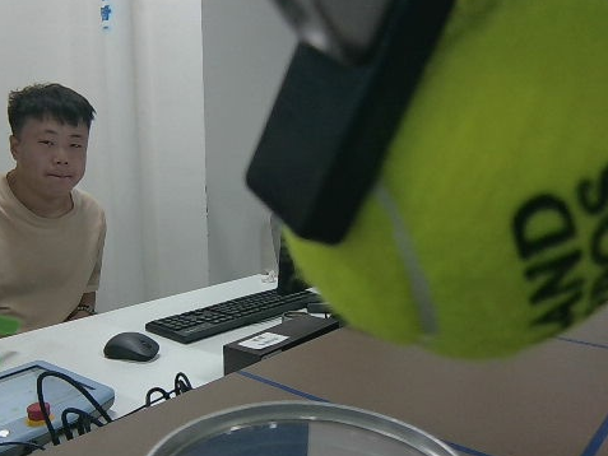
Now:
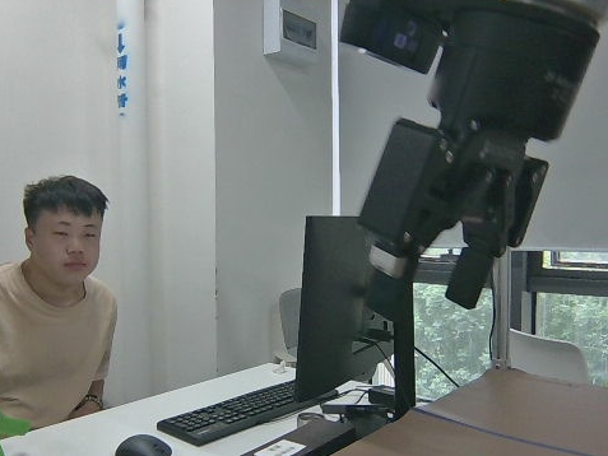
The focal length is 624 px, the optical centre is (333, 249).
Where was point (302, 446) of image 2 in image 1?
[285, 337]
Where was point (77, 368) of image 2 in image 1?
[66, 277]
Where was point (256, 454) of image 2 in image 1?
[240, 343]
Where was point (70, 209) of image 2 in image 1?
[56, 118]
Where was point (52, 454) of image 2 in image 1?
[42, 352]
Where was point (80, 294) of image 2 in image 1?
[68, 206]
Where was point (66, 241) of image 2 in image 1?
[52, 150]
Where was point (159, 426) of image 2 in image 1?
[148, 326]
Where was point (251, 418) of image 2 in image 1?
[239, 319]
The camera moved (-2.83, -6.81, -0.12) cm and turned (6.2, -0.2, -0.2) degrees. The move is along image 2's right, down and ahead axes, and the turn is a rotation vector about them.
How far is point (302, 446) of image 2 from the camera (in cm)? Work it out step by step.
In image 1: (285, 337)
Lens distortion: small
Without the rotation = (285, 337) rotated by (-6.2, 0.2, 0.2) degrees = (286, 407)
Disparity in y = 407 - 446 = -39 px
Pixels from centre = 407 - 249 = 158 px
Depth = (focal length * move down - pixels from centre * move ahead) / disparity = (624 * (-6.81) - 158 * (-0.12)) / (-39) = (-4249.44 - (-18.96)) / (-39) = -4230.48 / (-39) = 108.5 cm
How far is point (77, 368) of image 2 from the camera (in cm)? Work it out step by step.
In image 1: (66, 277)
Lens distortion: small
Without the rotation = (66, 277) rotated by (-6.2, 0.2, 0.2) degrees = (66, 344)
Disparity in y = 344 - 368 = -24 px
Pixels from centre = 344 - 249 = 95 px
Depth = (focal length * move down - pixels from centre * move ahead) / disparity = (624 * (-6.81) - 95 * (-0.12)) / (-24) = (-4249.44 - (-11.4)) / (-24) = -4238.04 / (-24) = 176.6 cm
